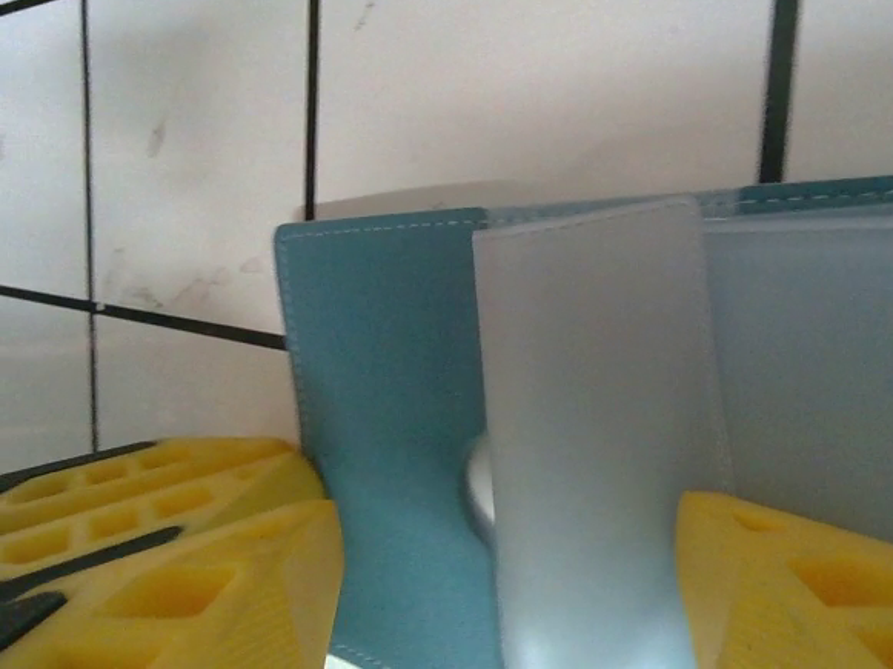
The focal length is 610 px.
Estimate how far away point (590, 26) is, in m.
0.106
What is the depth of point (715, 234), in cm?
9.6
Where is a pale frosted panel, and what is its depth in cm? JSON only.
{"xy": [600, 423], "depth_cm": 9.4}
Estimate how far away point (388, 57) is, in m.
0.129
